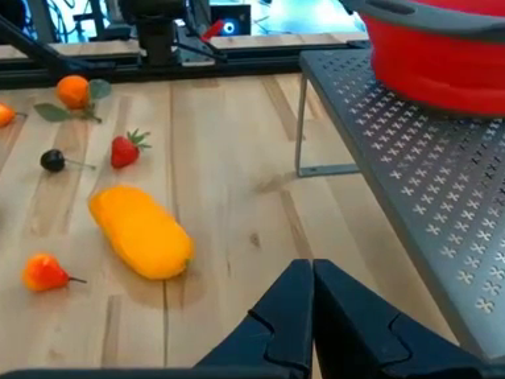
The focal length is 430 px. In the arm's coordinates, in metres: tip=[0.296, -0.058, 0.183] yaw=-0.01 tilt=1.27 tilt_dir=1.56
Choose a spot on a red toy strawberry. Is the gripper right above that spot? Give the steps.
Red toy strawberry: at (127, 145)
Where the gripper would land: below the image
Offset right in the image: about -0.177 m
Offset up in the image: about 0.338 m
Image right, in the arm's axes = (cos(yaw), sin(yaw)) = (cos(-0.01), sin(-0.01)) = (1.000, -0.010)
Image up, in the arm's axes = (-sin(yaw), cos(yaw)) = (0.010, 1.000)
Move = offset right * image right + offset up * image up = -0.177 * (1.000, -0.010) + 0.338 * (0.010, 1.000) = (-0.174, 0.340) m
Goal = tip + move = (0.296, -0.058) + (-0.174, 0.340) = (0.122, 0.282) m
Distance to move = sqrt((-0.174)^2 + 0.340^2) = 0.382 m
Lined up (within 0.02 m)? 0.382 >= 0.02, so no
